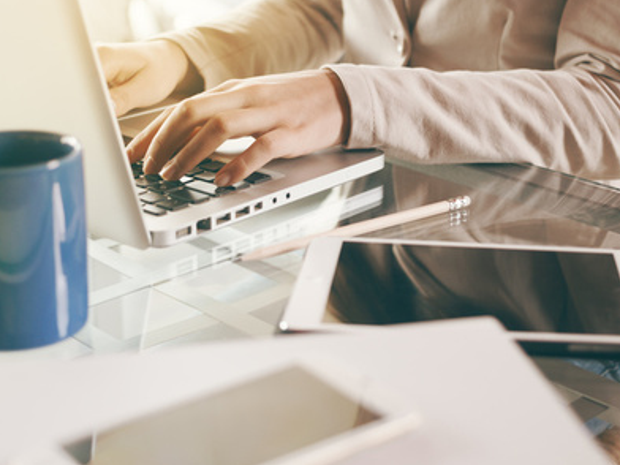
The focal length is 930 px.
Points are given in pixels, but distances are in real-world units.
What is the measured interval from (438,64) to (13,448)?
71 centimetres

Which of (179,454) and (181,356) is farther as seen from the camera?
(181,356)

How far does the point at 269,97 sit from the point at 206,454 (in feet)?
1.29

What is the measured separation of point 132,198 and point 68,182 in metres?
0.11

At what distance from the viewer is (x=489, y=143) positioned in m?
0.74

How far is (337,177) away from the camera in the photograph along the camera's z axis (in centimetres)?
69

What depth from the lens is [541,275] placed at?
21.0 inches

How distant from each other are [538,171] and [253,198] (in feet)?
0.83

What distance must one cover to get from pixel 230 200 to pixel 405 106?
168 millimetres

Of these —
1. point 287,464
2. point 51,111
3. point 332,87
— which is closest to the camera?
point 287,464

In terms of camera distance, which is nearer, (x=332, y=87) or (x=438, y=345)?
(x=438, y=345)

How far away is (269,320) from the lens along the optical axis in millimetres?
509

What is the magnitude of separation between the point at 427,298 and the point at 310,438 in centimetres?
20

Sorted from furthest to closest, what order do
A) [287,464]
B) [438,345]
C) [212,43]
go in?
[212,43]
[438,345]
[287,464]

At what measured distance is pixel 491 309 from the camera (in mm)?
495

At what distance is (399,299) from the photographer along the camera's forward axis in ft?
1.66

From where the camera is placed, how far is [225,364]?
1.25 ft

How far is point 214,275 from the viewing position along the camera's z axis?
597mm

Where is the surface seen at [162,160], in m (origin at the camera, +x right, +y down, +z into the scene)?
(-0.10, -0.05, 0.66)

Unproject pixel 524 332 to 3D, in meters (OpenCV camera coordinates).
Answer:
(0.11, 0.05, 0.47)

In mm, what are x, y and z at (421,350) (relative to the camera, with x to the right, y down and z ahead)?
(46, 49, 381)

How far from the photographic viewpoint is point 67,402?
0.36m

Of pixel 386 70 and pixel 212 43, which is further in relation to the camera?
pixel 212 43
